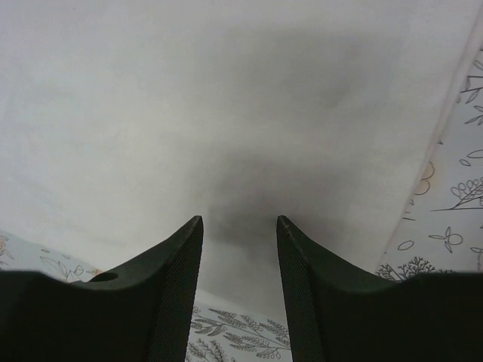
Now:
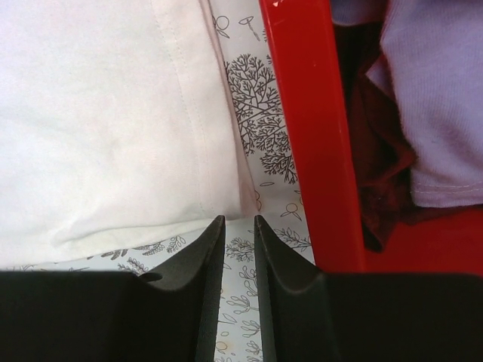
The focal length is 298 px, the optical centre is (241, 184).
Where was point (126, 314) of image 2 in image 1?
on the gripper
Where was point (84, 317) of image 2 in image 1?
on the gripper
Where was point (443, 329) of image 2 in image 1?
on the gripper
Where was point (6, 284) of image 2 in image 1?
on the gripper
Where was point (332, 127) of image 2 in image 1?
out of view
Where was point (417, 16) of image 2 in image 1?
out of view
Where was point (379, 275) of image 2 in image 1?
on the gripper
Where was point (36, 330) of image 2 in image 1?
on the gripper
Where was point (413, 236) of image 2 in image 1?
out of view
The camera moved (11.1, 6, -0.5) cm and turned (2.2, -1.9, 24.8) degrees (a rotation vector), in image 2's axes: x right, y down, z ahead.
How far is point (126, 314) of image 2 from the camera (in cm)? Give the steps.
Same point in image 1: it moves with the camera, so can't triangulate
Depth ≈ 3.8 cm
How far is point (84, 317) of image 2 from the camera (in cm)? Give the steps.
Same point in image 1: it moves with the camera, so can't triangulate
Depth ≈ 3.1 cm
